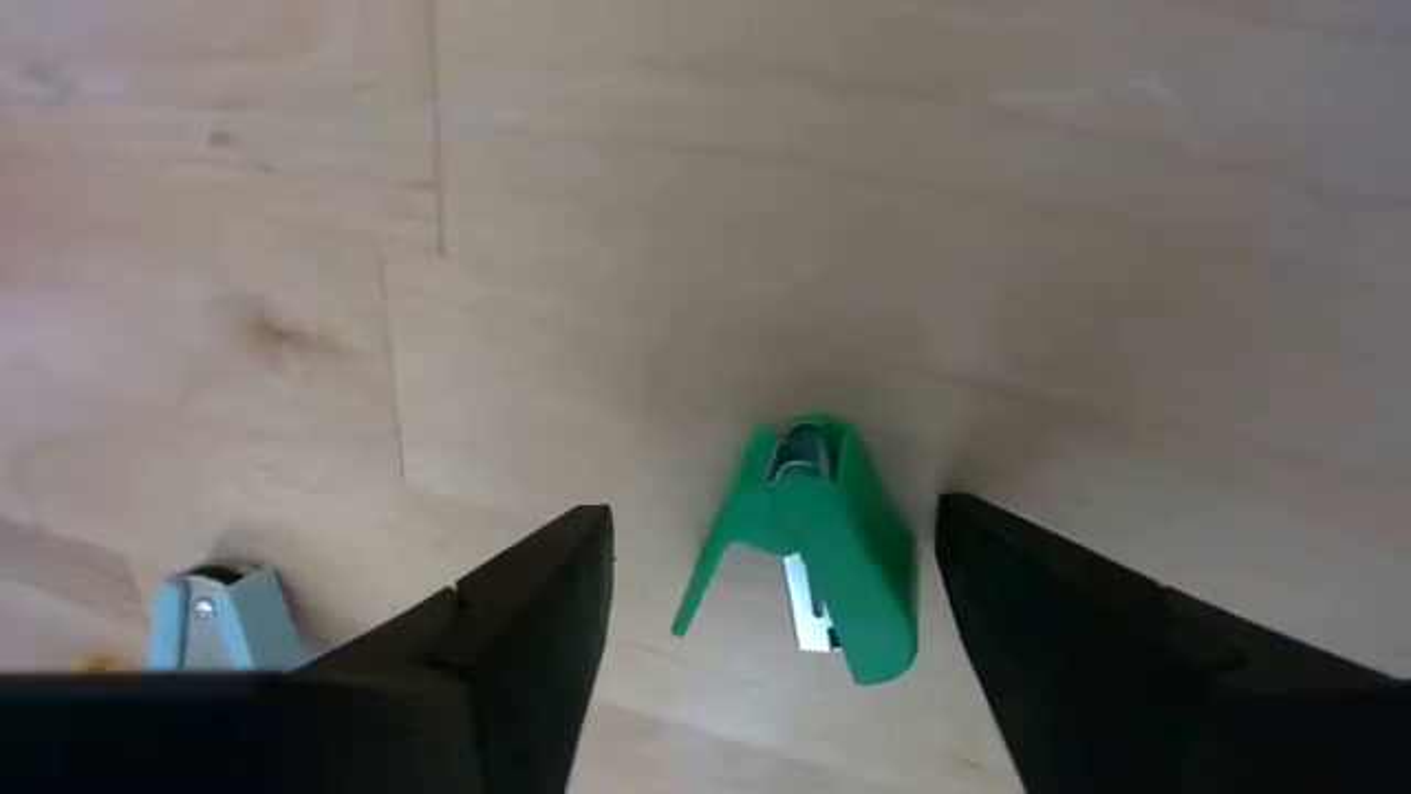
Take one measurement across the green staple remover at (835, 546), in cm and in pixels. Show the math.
True span ≈ 3.0 cm
Endpoints: (717, 515), (915, 568)
Span in the image = √((915 − 717)² + (568 − 515)²) = 205 px
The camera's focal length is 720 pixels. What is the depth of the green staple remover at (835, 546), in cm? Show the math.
Depth = focal length × true span / span in the image = 720 × 3.0 / 205 = 10.5 cm
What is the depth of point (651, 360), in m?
0.11
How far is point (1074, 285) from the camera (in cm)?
8.7
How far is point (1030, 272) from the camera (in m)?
0.09
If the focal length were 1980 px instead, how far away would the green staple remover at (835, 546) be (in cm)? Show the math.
Depth = focal length × true span / span in the image = 1980 × 3.0 / 205 = 29.0 cm
